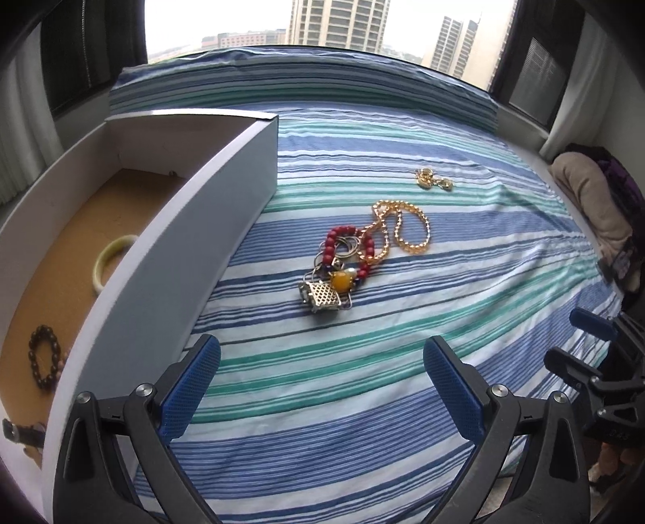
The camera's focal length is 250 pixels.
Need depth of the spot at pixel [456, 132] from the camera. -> 54.6 cm
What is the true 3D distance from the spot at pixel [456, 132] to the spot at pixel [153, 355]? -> 77.9 cm
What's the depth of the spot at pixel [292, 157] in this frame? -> 35.1 cm
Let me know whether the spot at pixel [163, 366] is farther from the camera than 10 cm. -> Yep
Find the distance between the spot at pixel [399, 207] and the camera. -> 30.6 cm
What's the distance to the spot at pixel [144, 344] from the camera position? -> 12.5 cm
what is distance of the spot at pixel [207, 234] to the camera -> 17.7 cm
